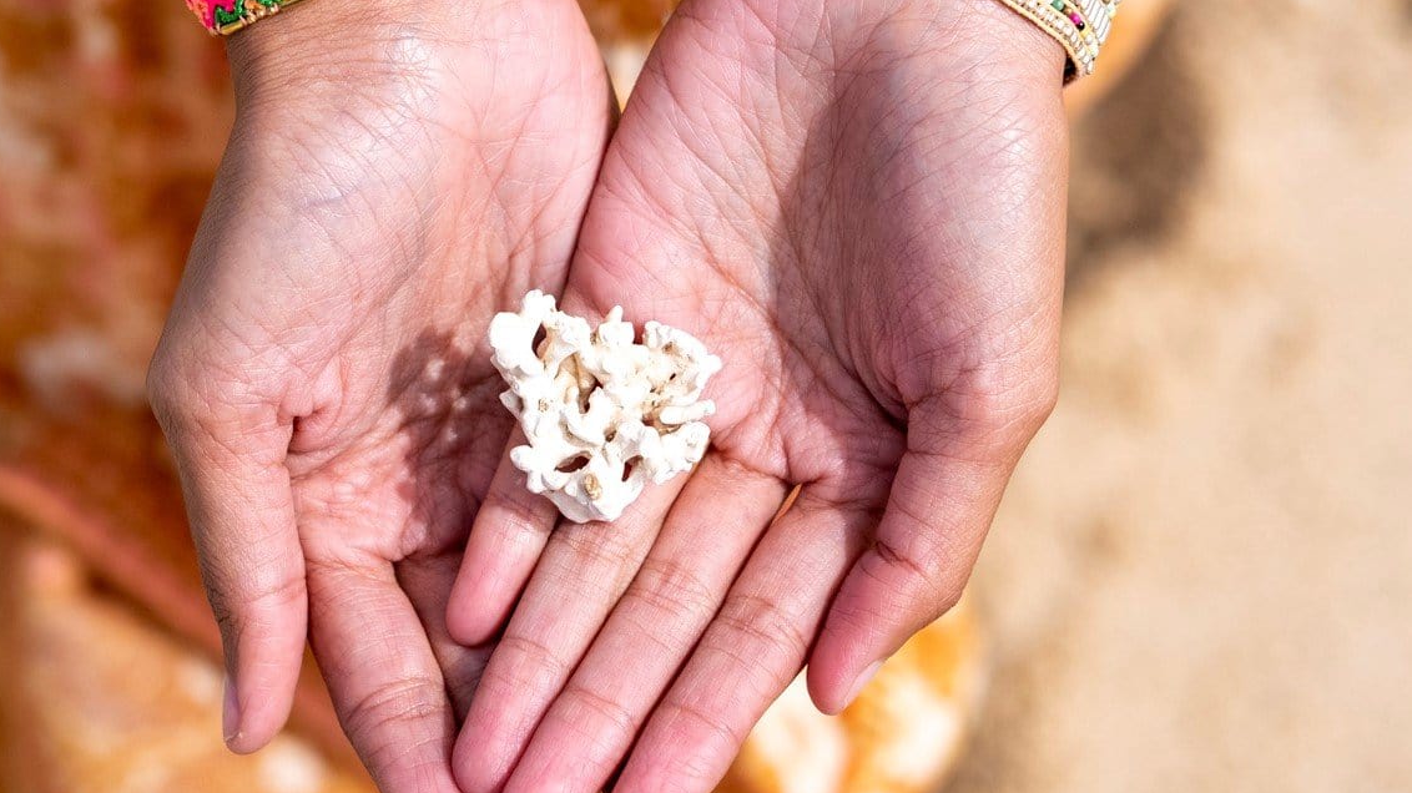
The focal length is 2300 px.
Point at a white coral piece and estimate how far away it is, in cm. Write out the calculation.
Location: (600, 404)
Edge pixels: (490, 322), (687, 469)
Size in pixels = sqrt((687 - 490)^2 + (469 - 322)^2) = 246 px
Real size: about 3.9 cm
Depth = focal length * real size / size in pixels = 2300 * 3.9 / 246 = 36.5 cm
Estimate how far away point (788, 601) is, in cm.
36.4
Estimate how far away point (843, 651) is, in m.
0.36
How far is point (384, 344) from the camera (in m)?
0.38
